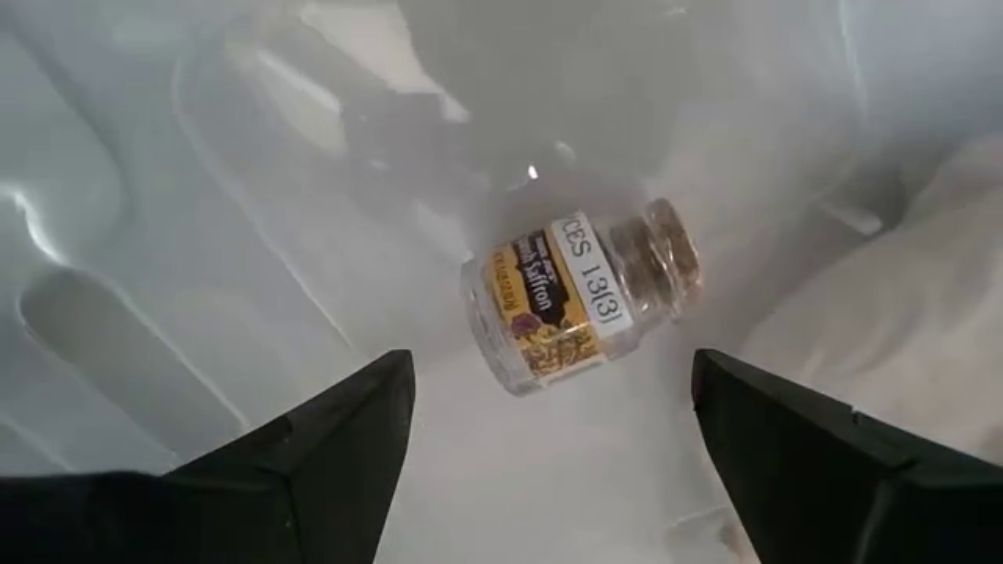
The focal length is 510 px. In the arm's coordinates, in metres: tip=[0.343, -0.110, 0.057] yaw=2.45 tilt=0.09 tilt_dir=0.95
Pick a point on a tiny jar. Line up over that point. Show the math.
Tiny jar: at (572, 289)
Spot straight below the gripper: (555, 335)
Offset right in the image ~ 0.004 m
Offset up in the image ~ 0.011 m
Image right, in the arm's axes = (cos(yaw), sin(yaw)) = (cos(2.45), sin(2.45)) = (-0.770, 0.638)
Image up, in the arm's axes = (-sin(yaw), cos(yaw)) = (-0.638, -0.770)
Move = offset right * image right + offset up * image up = 0.004 * (-0.770, 0.638) + 0.011 * (-0.638, -0.770) = (-0.010, -0.006) m
New position = tip + move = (0.343, -0.110) + (-0.010, -0.006) = (0.333, -0.116) m
Length of the move = sqrt((-0.010)**2 + (-0.006)**2) = 0.012 m
Lined up to begin with (within 0.02 m)? 0.012 < 0.02, so yes
